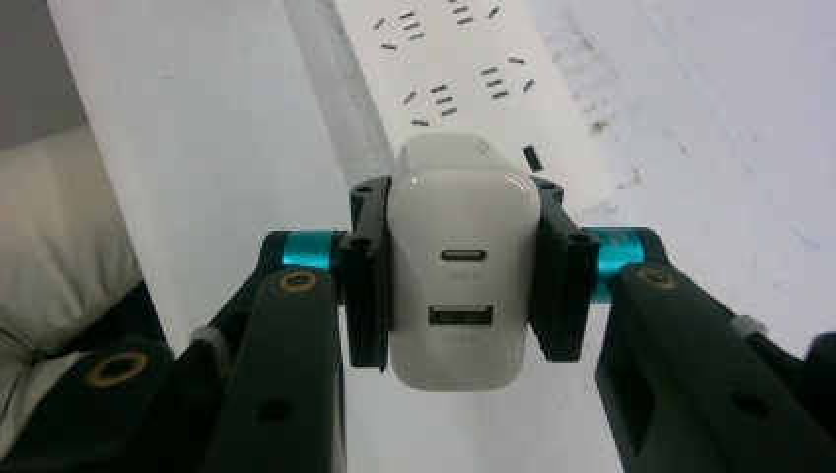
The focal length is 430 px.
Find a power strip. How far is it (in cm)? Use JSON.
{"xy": [456, 66], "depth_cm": 20.0}
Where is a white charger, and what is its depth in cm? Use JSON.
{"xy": [462, 215], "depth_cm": 9.2}
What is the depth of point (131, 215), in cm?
21.5
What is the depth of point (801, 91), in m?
0.23
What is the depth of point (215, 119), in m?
0.23
